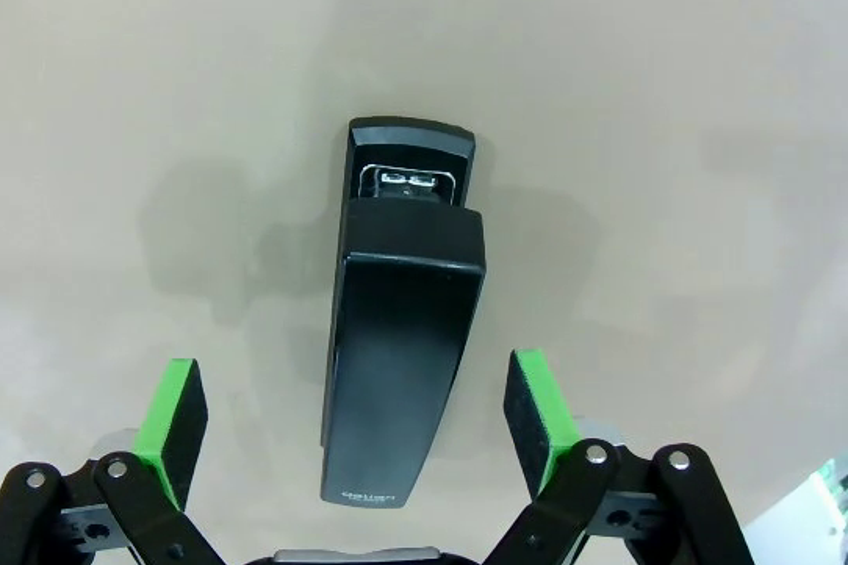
Give your best guess for how wide the stapler is. In millimeters, please.
28 millimetres.
Can you tell how far the stapler is from the camera? In millimeters, please.
116 millimetres.
